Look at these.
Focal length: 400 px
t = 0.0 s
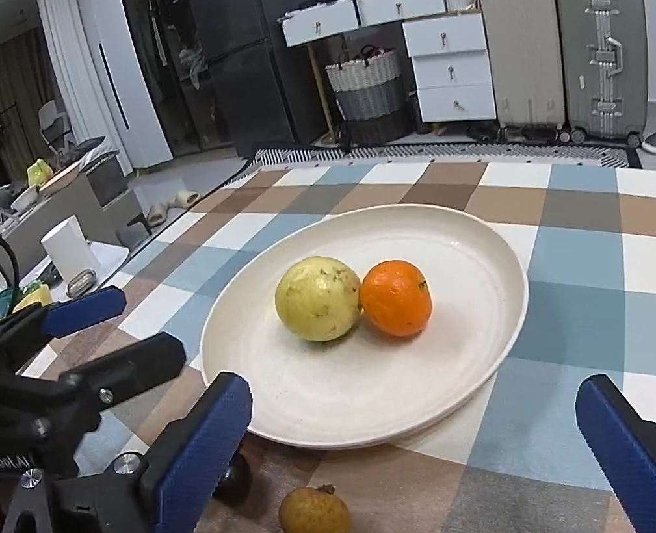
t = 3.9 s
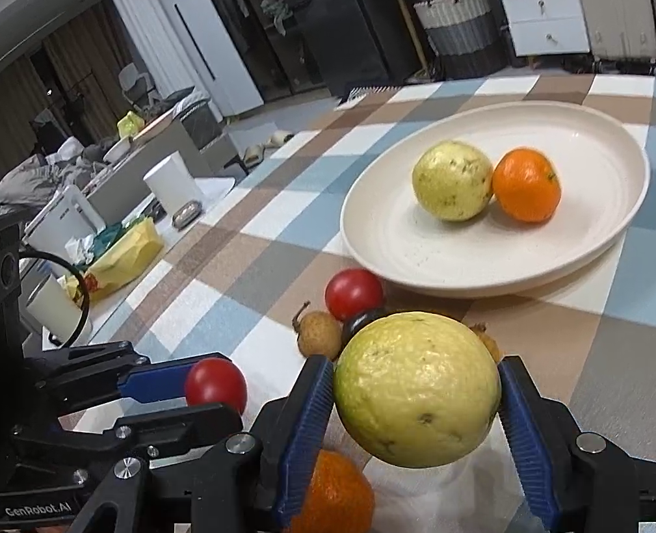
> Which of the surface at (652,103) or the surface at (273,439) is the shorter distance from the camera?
surface at (273,439)
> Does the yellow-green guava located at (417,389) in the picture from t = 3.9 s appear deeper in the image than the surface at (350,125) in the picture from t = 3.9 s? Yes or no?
no
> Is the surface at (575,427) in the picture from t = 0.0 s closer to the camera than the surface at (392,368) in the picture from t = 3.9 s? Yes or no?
no
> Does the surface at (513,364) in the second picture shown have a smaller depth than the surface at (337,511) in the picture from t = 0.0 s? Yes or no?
yes
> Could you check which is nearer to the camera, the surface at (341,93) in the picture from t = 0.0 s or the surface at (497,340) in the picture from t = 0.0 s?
surface at (497,340) in the picture from t = 0.0 s
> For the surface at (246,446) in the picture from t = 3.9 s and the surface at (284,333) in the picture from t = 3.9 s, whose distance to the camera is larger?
surface at (284,333) in the picture from t = 3.9 s
